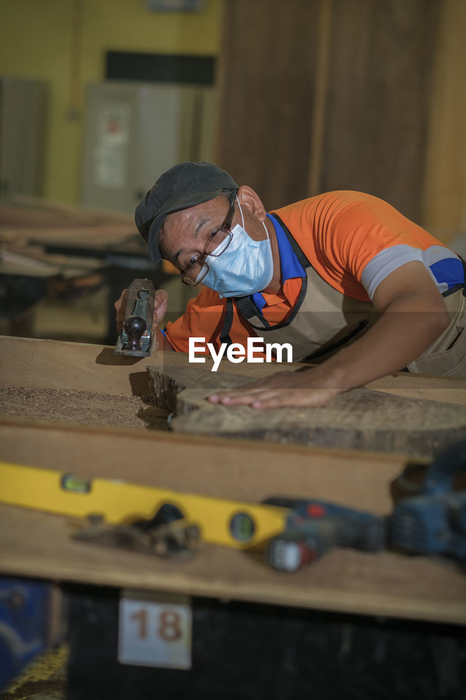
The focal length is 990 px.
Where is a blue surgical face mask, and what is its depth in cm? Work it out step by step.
Position in the image: (241, 265)
Endpoints: (219, 294), (266, 228)
Size in the image = √((266 − 219)² + (294 − 228)²) = 81 px
Actual size ≈ 13.3 cm
Distance from the camera = focal length × actual size / size in the image = 990 × 13.3 / 81 = 162.6 cm
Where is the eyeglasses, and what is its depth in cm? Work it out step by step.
Position in the image: (210, 249)
Endpoints: (188, 284), (235, 195)
Size in the image = √((235 − 188)² + (284 − 195)²) = 101 px
Actual size ≈ 16.0 cm
Distance from the camera = focal length × actual size / size in the image = 990 × 16.0 / 101 = 156.8 cm
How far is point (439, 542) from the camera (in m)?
1.066
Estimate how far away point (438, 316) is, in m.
1.348
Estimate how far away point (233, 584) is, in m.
1.044
